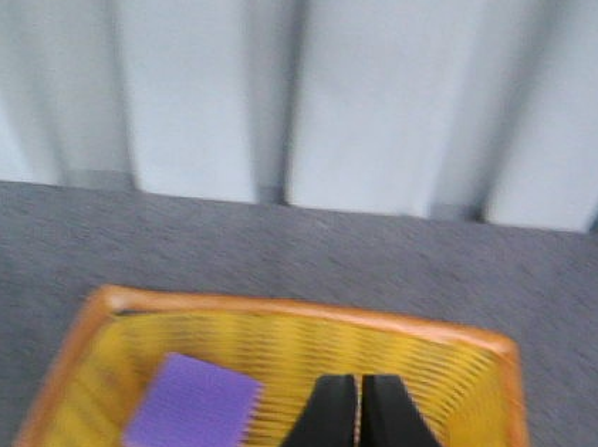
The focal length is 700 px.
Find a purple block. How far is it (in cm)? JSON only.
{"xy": [183, 434], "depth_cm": 40.0}
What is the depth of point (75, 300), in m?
0.53
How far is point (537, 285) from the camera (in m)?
0.60
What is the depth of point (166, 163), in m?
0.59
